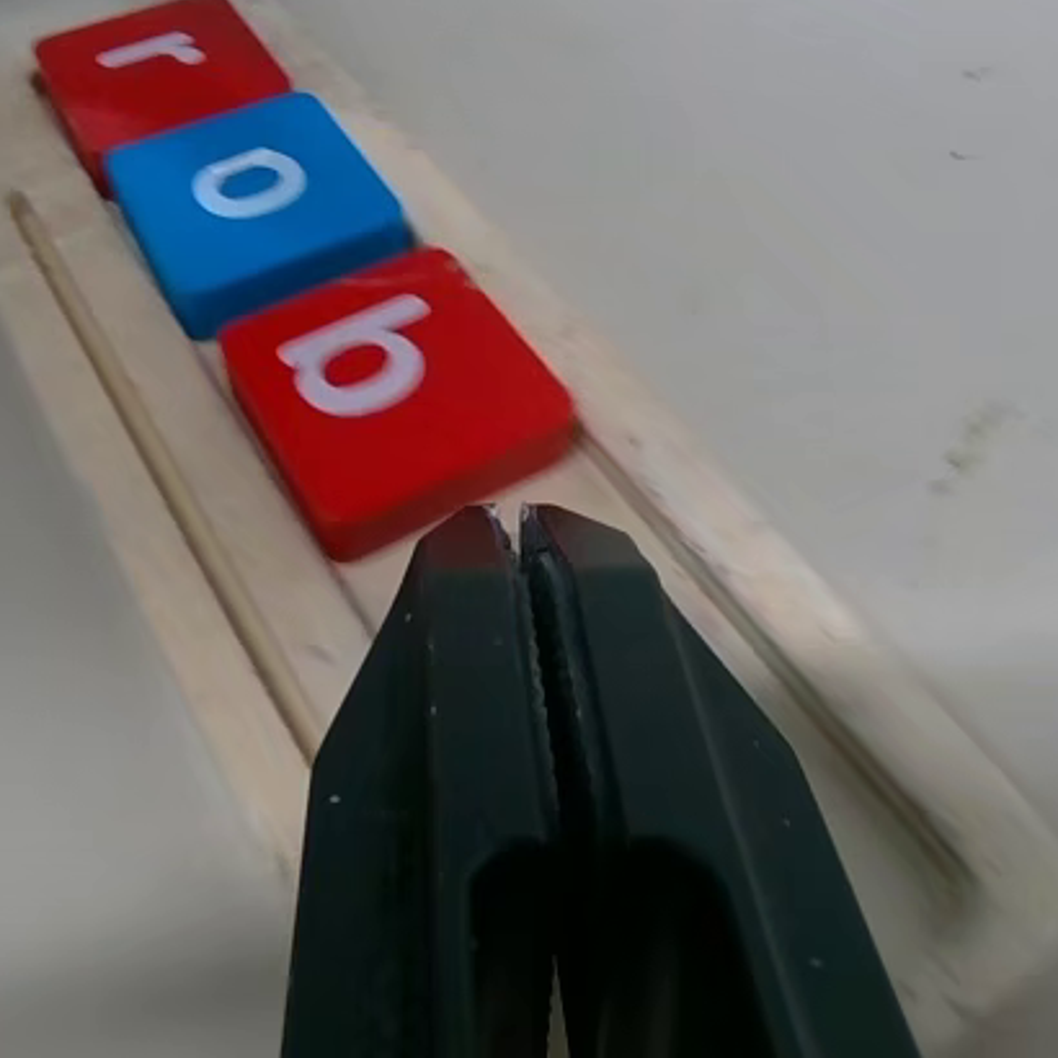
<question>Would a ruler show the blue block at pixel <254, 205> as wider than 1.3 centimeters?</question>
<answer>Yes.</answer>
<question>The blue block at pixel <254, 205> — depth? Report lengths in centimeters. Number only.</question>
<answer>13.1</answer>
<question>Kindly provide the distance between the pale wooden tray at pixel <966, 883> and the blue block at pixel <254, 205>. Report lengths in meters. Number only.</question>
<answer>0.105</answer>
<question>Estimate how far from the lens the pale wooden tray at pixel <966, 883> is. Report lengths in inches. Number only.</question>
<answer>3.4</answer>
